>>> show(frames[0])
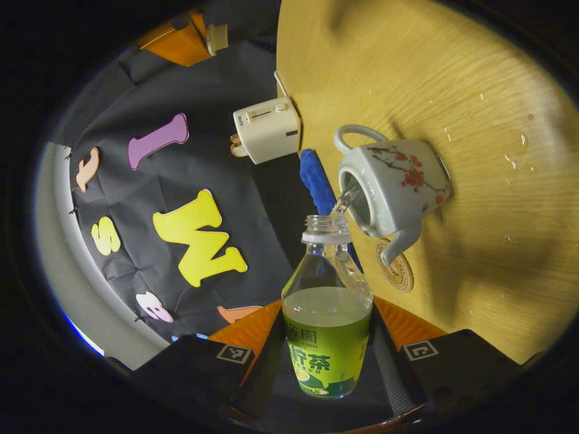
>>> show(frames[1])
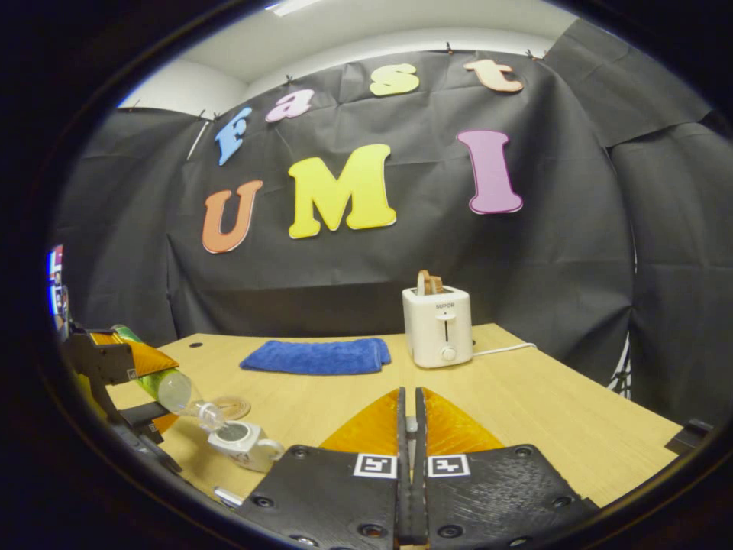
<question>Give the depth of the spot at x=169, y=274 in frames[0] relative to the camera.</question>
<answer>64.7 centimeters</answer>
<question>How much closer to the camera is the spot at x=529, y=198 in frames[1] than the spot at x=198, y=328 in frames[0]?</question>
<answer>10.9 centimeters</answer>
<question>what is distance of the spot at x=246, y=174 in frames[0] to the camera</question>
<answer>59.8 centimeters</answer>
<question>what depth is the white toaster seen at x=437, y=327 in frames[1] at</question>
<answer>45.3 centimeters</answer>
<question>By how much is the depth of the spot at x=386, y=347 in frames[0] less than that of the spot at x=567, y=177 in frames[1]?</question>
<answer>47.1 centimeters</answer>
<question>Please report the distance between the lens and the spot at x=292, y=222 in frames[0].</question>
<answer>61.8 centimeters</answer>
